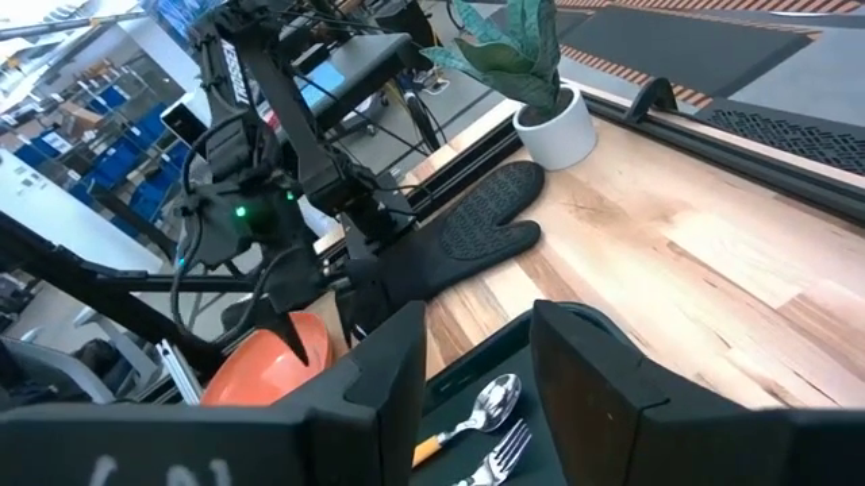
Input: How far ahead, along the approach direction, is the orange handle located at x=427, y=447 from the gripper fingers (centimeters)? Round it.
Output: 23 centimeters
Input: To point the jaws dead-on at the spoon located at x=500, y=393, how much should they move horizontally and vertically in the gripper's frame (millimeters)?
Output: right: 49 millimeters, down: 217 millimeters
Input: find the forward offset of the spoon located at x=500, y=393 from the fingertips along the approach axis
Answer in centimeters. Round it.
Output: 24 centimeters
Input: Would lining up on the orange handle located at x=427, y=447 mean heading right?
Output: no
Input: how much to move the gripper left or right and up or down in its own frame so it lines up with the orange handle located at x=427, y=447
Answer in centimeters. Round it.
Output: left: 2 centimeters, down: 28 centimeters
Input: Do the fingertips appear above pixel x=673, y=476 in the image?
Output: yes
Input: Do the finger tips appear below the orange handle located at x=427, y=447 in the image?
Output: no
